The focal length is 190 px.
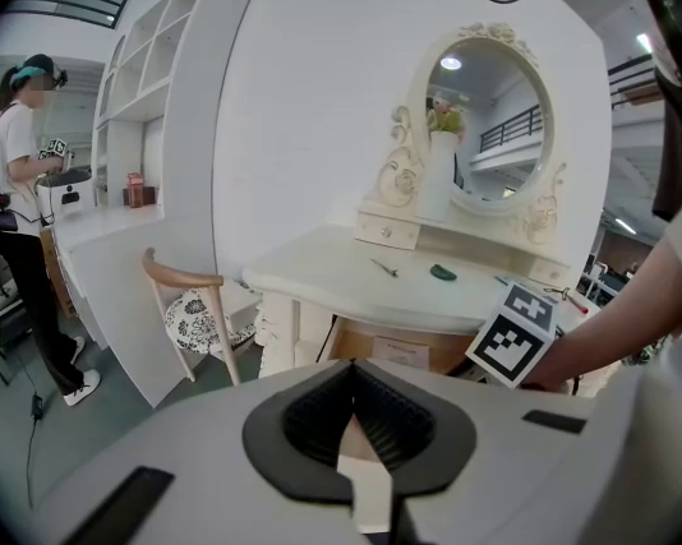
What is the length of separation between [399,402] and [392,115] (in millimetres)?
668

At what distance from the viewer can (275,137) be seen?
58.3 cm

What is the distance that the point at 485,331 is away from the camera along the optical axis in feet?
0.52

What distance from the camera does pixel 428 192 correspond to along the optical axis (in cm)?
44.9

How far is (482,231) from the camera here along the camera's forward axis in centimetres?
52.0

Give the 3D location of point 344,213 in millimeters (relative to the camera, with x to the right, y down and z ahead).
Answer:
(10, -197, 627)

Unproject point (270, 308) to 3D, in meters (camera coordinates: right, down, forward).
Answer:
(-0.121, 0.061, 0.316)

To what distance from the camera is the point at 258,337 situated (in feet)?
1.13

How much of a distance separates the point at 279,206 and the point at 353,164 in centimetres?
30.9

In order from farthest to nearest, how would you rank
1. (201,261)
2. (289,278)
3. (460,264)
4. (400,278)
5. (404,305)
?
(201,261)
(460,264)
(400,278)
(289,278)
(404,305)

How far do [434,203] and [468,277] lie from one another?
0.21m

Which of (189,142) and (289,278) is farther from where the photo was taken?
(189,142)

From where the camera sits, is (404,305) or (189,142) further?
(189,142)

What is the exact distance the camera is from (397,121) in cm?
46.8

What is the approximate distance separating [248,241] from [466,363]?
831mm

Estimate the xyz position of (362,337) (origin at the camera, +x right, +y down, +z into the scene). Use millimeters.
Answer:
(40, 125, 355)

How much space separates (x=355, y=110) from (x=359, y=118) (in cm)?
3.0

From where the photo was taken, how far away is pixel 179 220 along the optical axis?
609mm

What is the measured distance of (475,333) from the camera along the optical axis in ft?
0.78

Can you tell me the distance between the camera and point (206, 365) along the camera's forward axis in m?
0.84

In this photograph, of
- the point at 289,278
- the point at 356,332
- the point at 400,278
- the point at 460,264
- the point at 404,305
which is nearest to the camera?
the point at 404,305

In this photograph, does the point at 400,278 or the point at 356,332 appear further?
the point at 356,332

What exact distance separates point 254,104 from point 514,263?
3.554 ft
